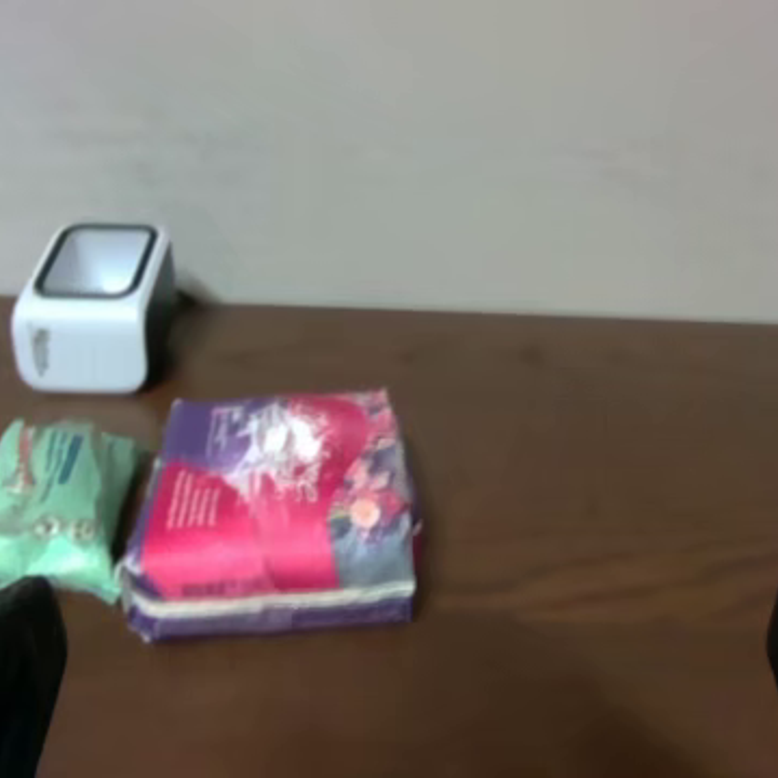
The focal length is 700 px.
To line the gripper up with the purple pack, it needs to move 5 cm to the left.
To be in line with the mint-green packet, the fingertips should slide 17 cm to the left.
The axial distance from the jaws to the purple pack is 17 cm.
